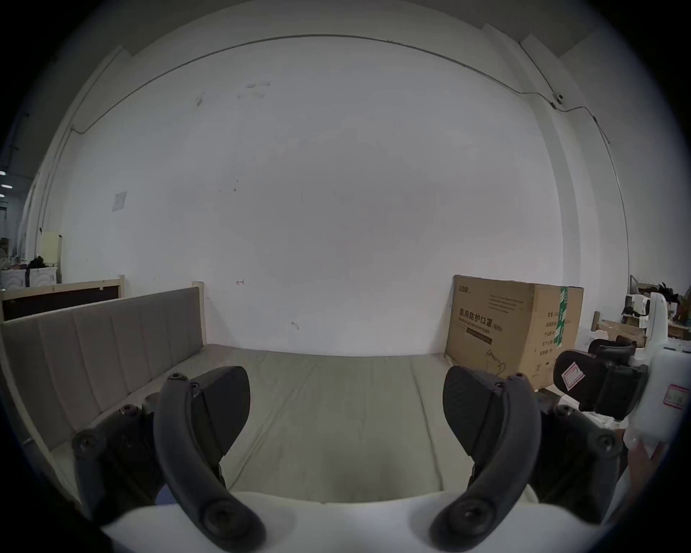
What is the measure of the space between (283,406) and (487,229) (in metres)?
1.498

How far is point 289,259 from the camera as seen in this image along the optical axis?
42.22 inches

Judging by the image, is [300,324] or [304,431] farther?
[300,324]

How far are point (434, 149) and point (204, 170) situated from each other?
150.6cm

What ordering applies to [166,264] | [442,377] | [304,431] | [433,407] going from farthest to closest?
[166,264] → [442,377] → [433,407] → [304,431]

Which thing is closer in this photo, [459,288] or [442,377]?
[442,377]

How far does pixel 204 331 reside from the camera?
3.392 feet

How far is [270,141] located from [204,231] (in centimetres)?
67.9

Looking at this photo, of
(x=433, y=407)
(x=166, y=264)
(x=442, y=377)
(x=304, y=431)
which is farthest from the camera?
(x=166, y=264)

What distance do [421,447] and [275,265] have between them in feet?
3.401

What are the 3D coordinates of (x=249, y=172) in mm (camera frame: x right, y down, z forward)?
(-574, -624, 1028)

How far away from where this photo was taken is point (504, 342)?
2.220 ft

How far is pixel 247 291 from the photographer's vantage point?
1.063 meters

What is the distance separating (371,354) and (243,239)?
98.2 centimetres

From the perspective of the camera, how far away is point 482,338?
834mm

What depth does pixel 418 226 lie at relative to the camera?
3.657 ft

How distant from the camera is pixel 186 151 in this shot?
3.198 feet

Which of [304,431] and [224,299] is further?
[224,299]

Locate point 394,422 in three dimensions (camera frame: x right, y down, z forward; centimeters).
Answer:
(15.9, 47.9, 55.4)

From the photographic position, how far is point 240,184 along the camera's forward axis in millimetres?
1028

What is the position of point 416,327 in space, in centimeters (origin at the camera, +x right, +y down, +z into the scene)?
(41.8, 29.7, 114.3)

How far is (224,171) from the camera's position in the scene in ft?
3.328

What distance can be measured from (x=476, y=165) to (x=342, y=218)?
41.22 inches
